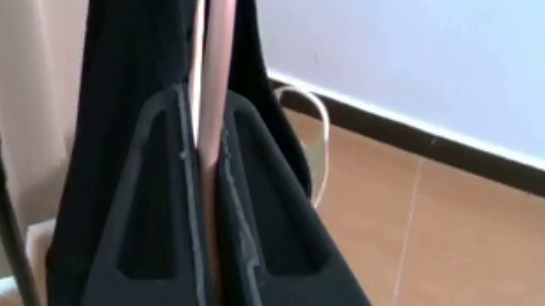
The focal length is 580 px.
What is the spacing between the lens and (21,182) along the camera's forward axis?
1157 millimetres

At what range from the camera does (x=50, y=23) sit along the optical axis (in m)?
1.004

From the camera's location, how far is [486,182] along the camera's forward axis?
5.500 feet

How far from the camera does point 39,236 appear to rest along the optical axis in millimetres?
1298

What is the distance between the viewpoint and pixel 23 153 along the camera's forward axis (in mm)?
1103

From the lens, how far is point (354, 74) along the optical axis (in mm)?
1561

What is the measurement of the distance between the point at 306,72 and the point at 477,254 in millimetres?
611

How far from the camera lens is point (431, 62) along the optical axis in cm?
145.9

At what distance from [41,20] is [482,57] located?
3.244 feet

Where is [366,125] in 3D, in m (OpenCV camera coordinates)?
(0.247, -0.078, 1.657)

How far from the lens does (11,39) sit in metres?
0.886

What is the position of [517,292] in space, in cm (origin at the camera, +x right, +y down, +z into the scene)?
(54.8, 31.8, 146.6)

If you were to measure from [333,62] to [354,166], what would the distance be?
11.56 inches

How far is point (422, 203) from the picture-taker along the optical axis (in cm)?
159.5

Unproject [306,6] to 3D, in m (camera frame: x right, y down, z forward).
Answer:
(0.079, -0.363, 1.443)

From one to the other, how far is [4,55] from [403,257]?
1.036 metres
